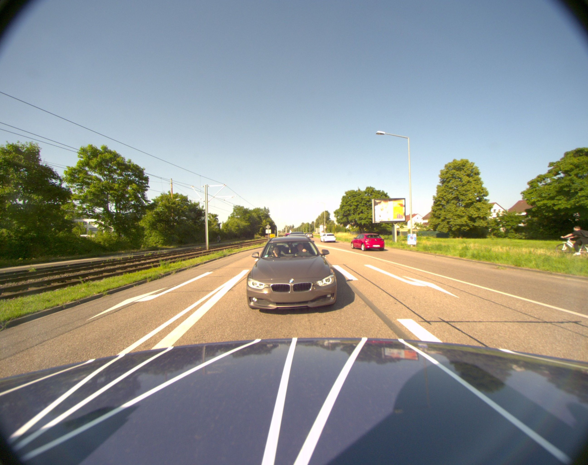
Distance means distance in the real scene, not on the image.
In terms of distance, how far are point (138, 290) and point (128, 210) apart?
81.8ft

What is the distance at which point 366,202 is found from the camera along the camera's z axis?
61947 millimetres

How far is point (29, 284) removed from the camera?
8.83 meters

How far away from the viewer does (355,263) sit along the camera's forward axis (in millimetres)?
10889

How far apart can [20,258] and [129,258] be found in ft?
23.3

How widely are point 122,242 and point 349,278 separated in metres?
27.7

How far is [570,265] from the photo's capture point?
7942mm

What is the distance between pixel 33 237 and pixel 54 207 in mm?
2763

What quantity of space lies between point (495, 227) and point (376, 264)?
145ft

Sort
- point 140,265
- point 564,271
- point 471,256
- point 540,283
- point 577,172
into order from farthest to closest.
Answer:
point 577,172
point 140,265
point 471,256
point 564,271
point 540,283

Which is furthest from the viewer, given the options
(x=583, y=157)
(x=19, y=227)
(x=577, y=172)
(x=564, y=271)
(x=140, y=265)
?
(x=583, y=157)

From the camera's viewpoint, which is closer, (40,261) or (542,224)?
(40,261)

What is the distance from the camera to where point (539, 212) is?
90.3 feet

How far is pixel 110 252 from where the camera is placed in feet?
73.4

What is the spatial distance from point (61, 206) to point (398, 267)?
1053 inches

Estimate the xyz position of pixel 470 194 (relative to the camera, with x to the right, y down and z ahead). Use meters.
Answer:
(29.69, -6.78, 34.94)

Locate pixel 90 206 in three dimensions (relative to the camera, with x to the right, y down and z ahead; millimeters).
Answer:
(-22065, -3052, 22248)

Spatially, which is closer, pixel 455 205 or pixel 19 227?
pixel 19 227

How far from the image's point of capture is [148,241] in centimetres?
2970

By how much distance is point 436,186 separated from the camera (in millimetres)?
42397

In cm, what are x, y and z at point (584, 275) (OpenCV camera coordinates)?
(941, 132, 672)

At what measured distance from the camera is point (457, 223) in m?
36.5

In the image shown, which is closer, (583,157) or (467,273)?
(467,273)
